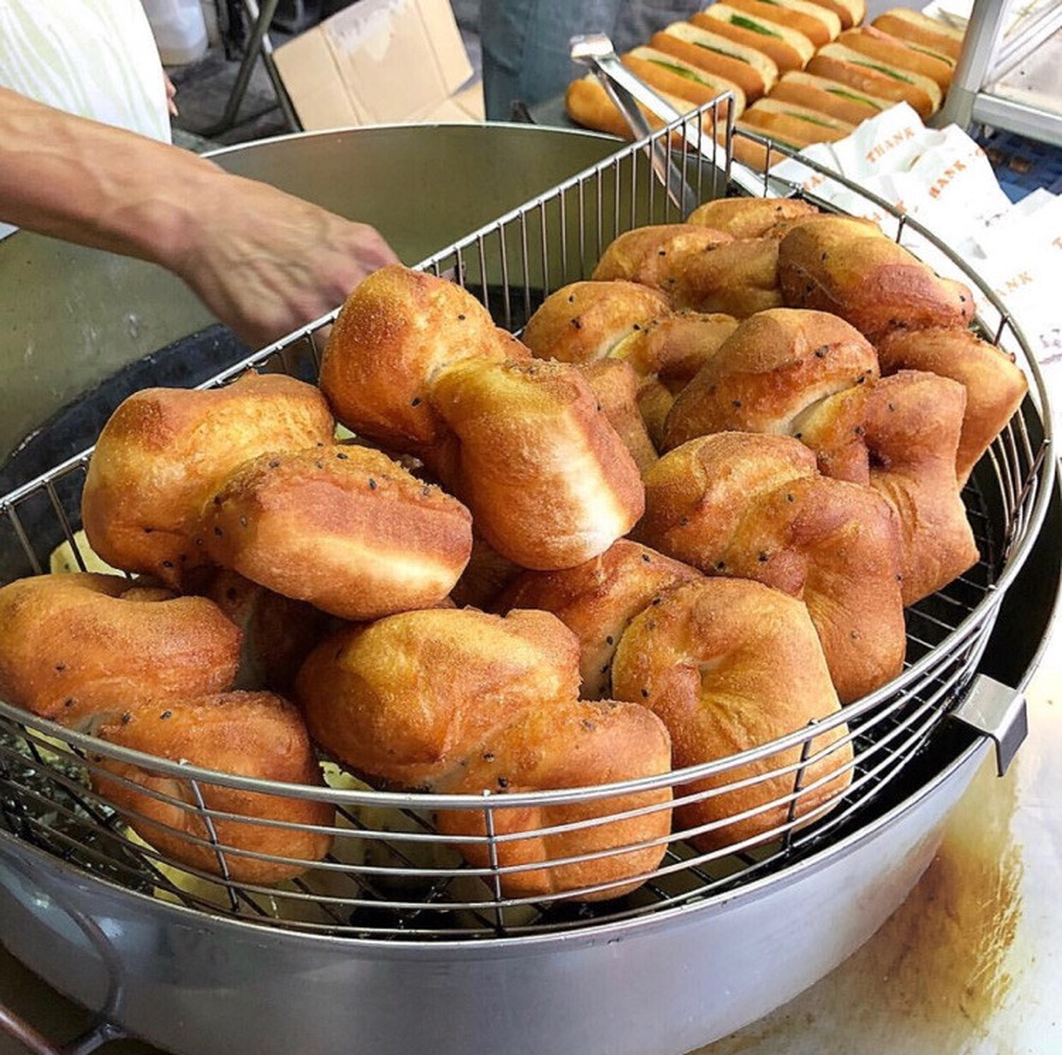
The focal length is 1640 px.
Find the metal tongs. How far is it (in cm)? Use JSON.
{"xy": [663, 109], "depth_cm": 97.9}
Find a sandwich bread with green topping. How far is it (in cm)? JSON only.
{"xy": [877, 77], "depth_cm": 144.3}
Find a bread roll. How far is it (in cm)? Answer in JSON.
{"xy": [493, 737], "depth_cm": 61.1}
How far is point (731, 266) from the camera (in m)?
0.81
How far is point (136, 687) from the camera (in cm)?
61.0
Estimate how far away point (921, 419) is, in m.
0.70
